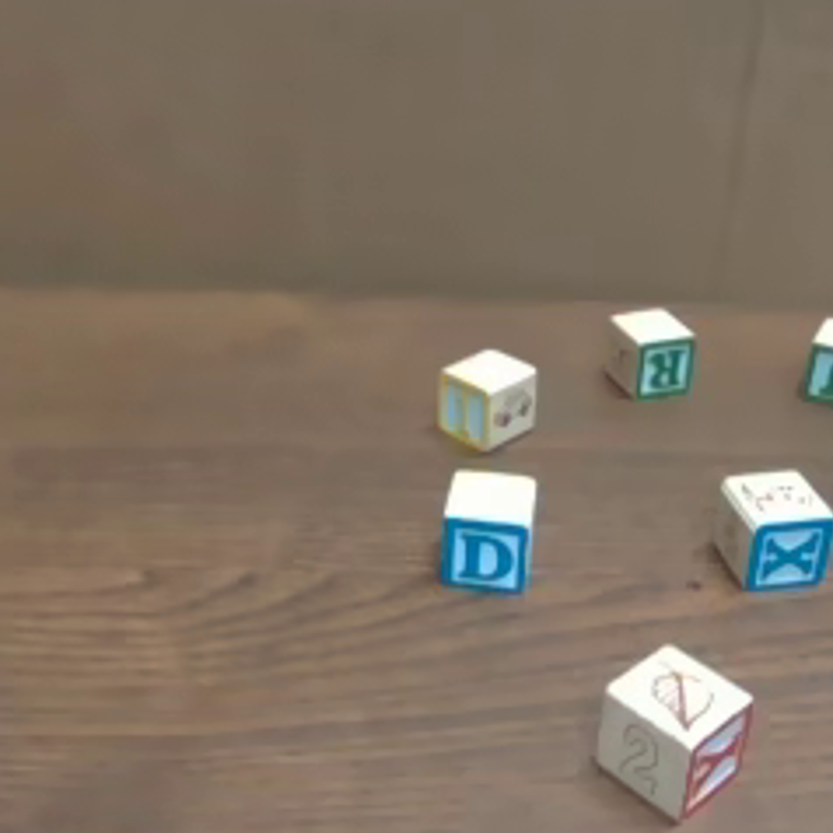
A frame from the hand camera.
Query: How wide must the gripper open to fit around the blue-edged cube at x=488, y=498?
Options: 1.6cm | 0.9cm | 2.9cm | 0.5cm
Result: 2.9cm
Query: Depth of the blue-edged cube at x=488, y=498 from the viewer?
Options: 117.6cm | 39.9cm | 68.5cm | 23.2cm
Result: 39.9cm
Query: The blue-edged cube at x=488, y=498: how long?
Options: 6.1cm | 4.1cm | 2.7cm
Result: 4.1cm
